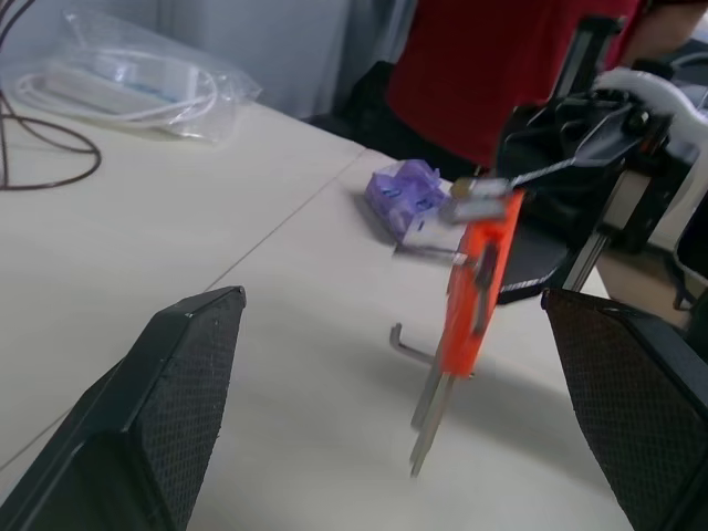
When you look at this photo, can you tell me which of the two, the spot at pixel column 696, row 361 or the spot at pixel column 23, row 181, is positioned farther away from the camera that took it?
spot at pixel column 23, row 181
When you look at this photo, can you tell me which of the two, the spot at pixel column 37, row 174 or the spot at pixel column 684, row 134, is positioned farther away from the camera that took it?
spot at pixel column 37, row 174
Checking: how far is the spot at pixel column 423, row 185 from my camera right now in cm? Digits only.
50.6
the depth at the spot at pixel column 342, row 189 in cm? Digits only.
55.3
